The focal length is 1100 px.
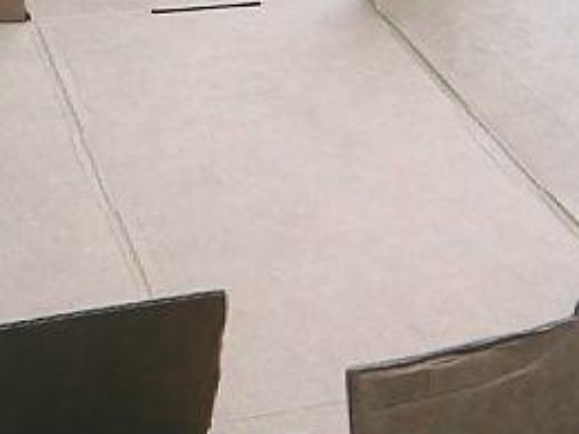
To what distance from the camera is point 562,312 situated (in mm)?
403

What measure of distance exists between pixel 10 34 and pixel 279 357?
0.775ft

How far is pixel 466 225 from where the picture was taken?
0.439m

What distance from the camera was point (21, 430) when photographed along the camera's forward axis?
0.289 meters

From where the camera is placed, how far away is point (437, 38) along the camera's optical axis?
0.555m

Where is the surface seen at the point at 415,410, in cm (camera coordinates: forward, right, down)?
(24.6, 2.8, 4.3)

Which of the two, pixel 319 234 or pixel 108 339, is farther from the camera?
pixel 319 234

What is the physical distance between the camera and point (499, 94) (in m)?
0.520

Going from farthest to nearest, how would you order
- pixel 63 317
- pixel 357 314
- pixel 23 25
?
pixel 23 25, pixel 357 314, pixel 63 317

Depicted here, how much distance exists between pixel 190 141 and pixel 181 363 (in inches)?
7.52

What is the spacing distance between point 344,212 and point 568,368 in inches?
7.42

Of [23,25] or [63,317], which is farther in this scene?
[23,25]

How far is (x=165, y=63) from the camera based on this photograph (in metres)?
0.514

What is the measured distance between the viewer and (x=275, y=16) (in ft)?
1.836

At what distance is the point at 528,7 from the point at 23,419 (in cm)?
37.2

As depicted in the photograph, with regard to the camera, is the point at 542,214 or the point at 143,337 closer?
the point at 143,337

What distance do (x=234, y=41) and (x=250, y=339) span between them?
0.207 m

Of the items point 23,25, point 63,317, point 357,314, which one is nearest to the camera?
point 63,317

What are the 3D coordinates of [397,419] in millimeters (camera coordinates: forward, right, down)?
(244, 24, 45)

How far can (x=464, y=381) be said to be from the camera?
0.249m

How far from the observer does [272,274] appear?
40.4cm

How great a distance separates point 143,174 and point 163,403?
0.530 ft

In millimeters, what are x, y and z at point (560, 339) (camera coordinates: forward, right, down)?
(256, 62, 28)
